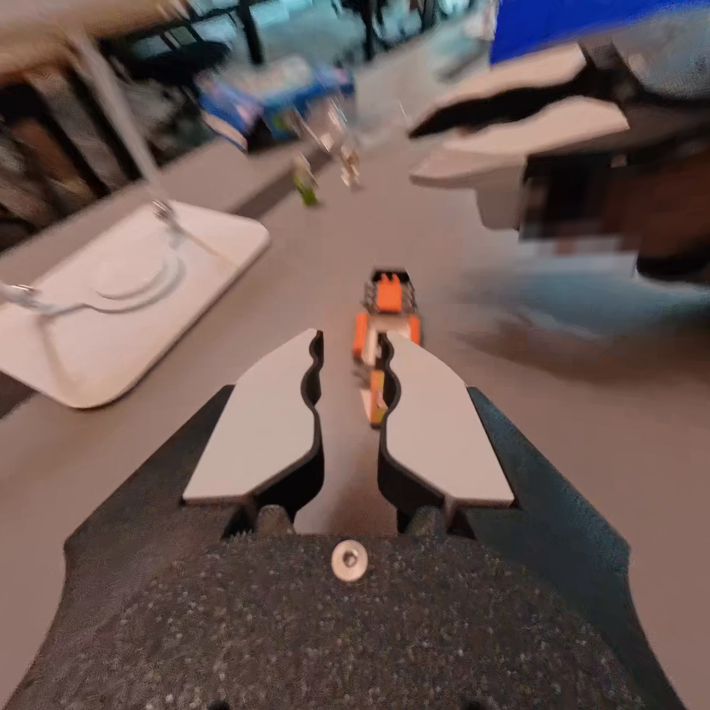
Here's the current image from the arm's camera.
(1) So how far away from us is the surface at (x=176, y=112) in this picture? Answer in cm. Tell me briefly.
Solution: The surface at (x=176, y=112) sits 197.8 centimetres from the camera.
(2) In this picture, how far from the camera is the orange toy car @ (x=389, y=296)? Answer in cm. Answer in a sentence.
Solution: Seen from the camera, the orange toy car @ (x=389, y=296) lies at a depth of 21.2 centimetres.
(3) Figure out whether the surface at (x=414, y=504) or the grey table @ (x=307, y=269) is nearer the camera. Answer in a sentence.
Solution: When the grey table @ (x=307, y=269) and the surface at (x=414, y=504) are compared by distance to the camera, the closer is the surface at (x=414, y=504).
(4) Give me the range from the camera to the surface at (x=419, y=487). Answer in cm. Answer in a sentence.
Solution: Seen from the camera, the surface at (x=419, y=487) lies at a depth of 6.6 centimetres.
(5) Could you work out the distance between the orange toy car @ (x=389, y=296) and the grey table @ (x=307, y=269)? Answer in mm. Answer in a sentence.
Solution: The orange toy car @ (x=389, y=296) and the grey table @ (x=307, y=269) are 102 millimetres apart.
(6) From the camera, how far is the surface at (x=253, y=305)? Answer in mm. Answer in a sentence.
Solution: The distance from the camera to the surface at (x=253, y=305) is 255 millimetres.
